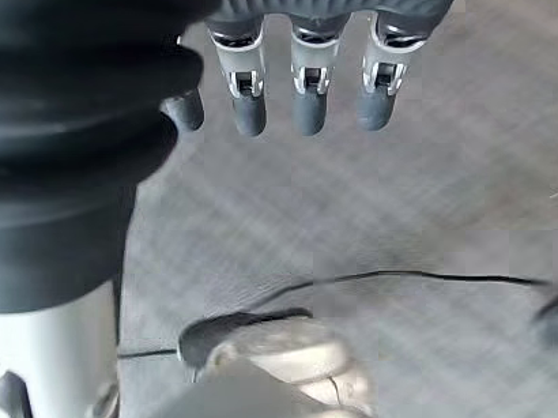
Does the spot at pixel (513, 214) sit beyond the 130 centimeters mark from the camera?
[1] No
[2] Yes
=> [1] No
Which is further off, the spot at pixel (531, 407) or the spot at pixel (172, 36)?
[1] the spot at pixel (172, 36)
[2] the spot at pixel (531, 407)
=> [2] the spot at pixel (531, 407)
quick q: the spot at pixel (398, 369) farther from cam than the spot at pixel (257, 70)?
[1] Yes
[2] No
=> [1] Yes
What distance separates the spot at pixel (456, 173) from the camera?
[1] 161.8 centimeters
[2] 59.4 centimeters
[3] 36.0 centimeters
[4] 98.0 centimeters
=> [2] 59.4 centimeters
In this picture, how far from the camera is the spot at pixel (521, 414)?
[1] 89.5 centimeters
[2] 59.1 centimeters
[3] 135.7 centimeters
[4] 205.6 centimeters
=> [2] 59.1 centimeters
How far apart are the spot at pixel (531, 407) and the spot at pixel (398, 369) in real space, point to point?
[1] 17.5 centimeters
[2] 34.1 centimeters
=> [1] 17.5 centimeters
